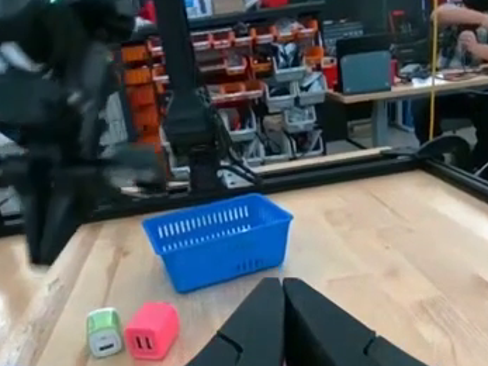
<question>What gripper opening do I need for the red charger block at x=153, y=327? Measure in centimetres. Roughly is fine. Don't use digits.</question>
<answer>Five centimetres</answer>
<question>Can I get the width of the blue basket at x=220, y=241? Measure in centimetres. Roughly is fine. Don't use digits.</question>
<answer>Fourteen centimetres</answer>
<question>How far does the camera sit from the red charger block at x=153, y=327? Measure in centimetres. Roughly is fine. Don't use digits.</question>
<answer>Thirty-eight centimetres</answer>
